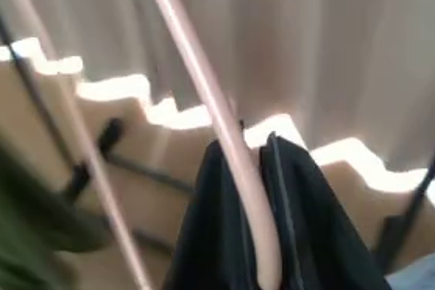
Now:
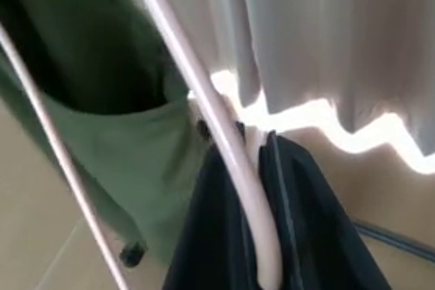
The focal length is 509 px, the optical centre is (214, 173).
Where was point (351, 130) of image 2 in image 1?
[244, 127]
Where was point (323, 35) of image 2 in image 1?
[215, 39]
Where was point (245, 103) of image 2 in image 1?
[153, 104]
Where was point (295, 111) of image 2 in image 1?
[198, 111]
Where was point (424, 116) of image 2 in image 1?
[305, 116]
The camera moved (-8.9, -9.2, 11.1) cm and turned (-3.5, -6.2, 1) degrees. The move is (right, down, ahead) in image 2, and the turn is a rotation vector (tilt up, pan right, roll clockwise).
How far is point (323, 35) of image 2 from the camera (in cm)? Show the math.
Match in image 1: (215, 39)
Lens distortion: small
With the camera's turn undone = (215, 39) rotated by (3.5, 6.2, -1) degrees = (268, 4)
Shift in x = 268 - 323 = -55 px
Pixels from centre = 268 - 214 = 54 px
Depth = (focal length * move right - pixels from centre * move ahead) / shift = (509 * (-8.9) - 54 * 11.1) / (-55) = (-4530.1 - 599.4) / (-55) = -5129.5 / (-55) = 93.3 cm
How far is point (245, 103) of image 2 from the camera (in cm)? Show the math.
Match in image 1: (153, 104)
Lens distortion: small
With the camera's turn undone = (153, 104) rotated by (3.5, 6.2, -1) degrees = (207, 73)
Shift in x = 207 - 245 = -38 px
Pixels from centre = 207 - 214 = -7 px
Depth = (focal length * move right - pixels from centre * move ahead) / shift = (509 * (-8.9) - (-7) * 11.1) / (-38) = (-4530.1 - (-77.7)) / (-38) = -4452.4 / (-38) = 117.2 cm
